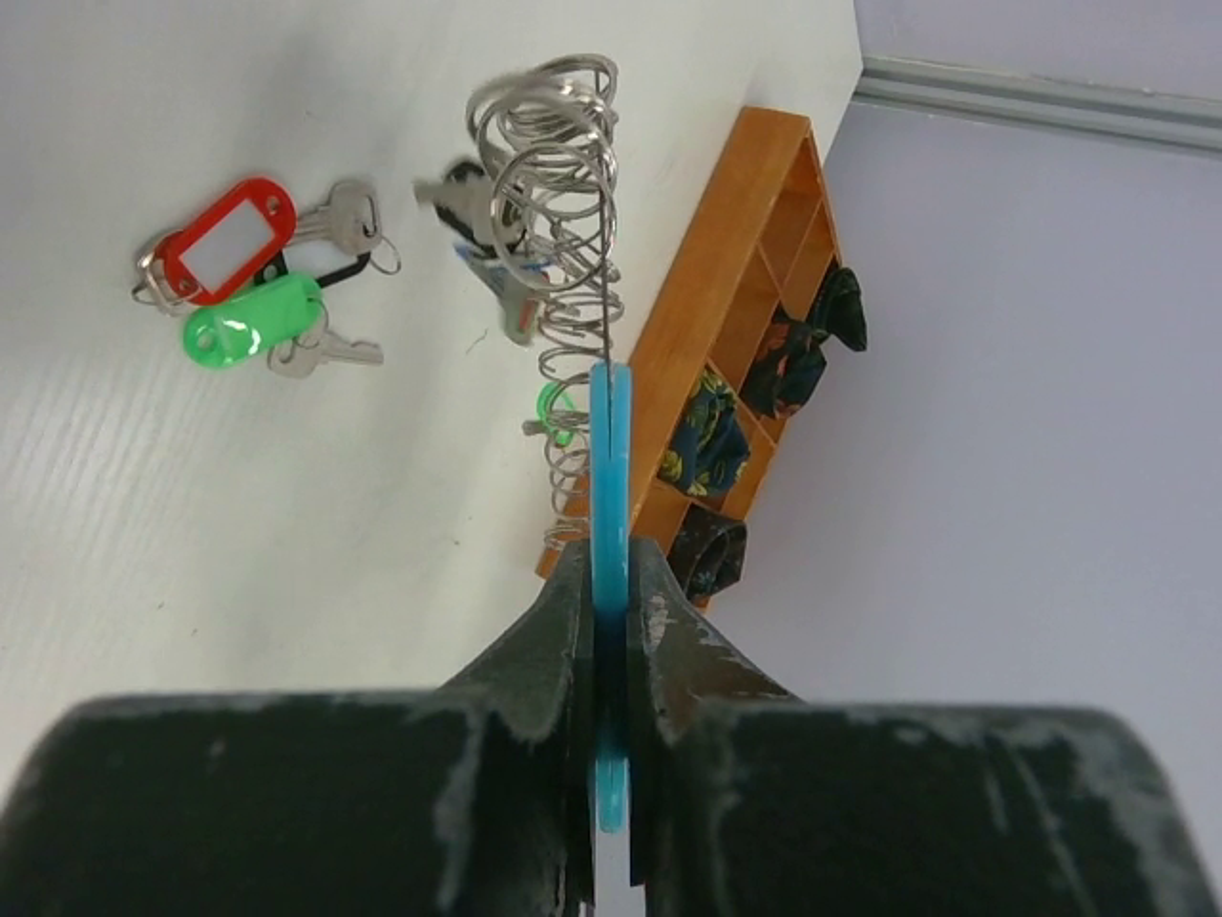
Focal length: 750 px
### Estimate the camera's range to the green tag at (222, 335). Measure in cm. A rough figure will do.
24 cm

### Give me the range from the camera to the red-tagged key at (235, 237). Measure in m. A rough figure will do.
0.23 m

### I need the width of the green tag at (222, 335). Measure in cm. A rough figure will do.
2 cm

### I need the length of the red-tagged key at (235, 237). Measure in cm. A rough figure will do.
5 cm

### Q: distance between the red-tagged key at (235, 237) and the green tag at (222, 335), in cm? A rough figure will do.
3 cm

